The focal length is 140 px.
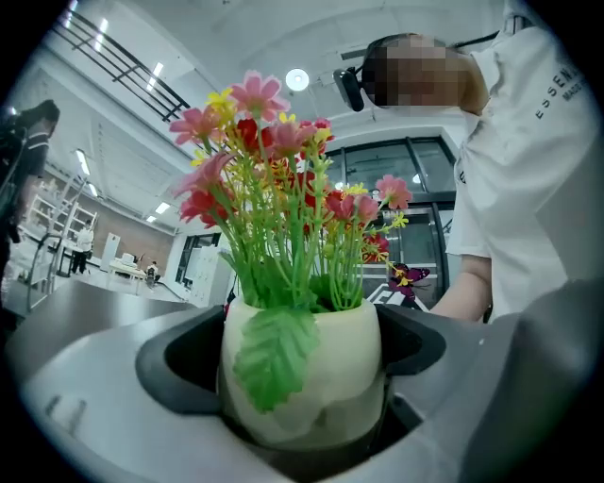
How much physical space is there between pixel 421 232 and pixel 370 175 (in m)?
1.734

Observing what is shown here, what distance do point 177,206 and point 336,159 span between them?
473.9 centimetres

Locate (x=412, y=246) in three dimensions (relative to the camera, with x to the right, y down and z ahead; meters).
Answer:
(1.886, 0.131, 2.064)

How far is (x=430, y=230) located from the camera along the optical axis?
2004mm

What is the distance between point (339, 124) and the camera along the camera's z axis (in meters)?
3.131

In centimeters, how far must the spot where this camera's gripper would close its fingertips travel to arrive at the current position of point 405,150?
439.8

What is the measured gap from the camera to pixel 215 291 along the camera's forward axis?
2.731 meters

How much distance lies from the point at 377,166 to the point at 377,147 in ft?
2.437

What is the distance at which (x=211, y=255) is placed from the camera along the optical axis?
301.9 centimetres

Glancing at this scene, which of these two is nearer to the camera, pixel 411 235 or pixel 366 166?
pixel 411 235

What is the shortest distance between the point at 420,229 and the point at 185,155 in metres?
4.224

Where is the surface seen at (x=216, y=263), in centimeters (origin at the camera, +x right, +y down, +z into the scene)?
(-187.1, 54.5, 284.7)

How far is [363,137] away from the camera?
10.017 feet

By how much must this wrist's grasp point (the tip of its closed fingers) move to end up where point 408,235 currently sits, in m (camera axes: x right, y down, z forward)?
(1.849, -0.117, 2.044)

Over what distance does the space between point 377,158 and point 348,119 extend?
4.204ft

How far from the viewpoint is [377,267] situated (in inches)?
87.09

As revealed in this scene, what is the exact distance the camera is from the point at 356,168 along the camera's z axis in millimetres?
3254

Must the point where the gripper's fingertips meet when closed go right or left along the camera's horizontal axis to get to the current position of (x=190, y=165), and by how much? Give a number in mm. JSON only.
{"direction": "left", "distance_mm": 1887}

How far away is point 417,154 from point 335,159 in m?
2.110

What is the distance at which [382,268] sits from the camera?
2166 mm

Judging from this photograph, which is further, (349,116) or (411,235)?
(349,116)

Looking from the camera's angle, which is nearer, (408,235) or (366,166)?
(408,235)

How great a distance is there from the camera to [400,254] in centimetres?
210.4

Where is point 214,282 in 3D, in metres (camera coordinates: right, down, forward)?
(-1.885, 0.947, 2.748)
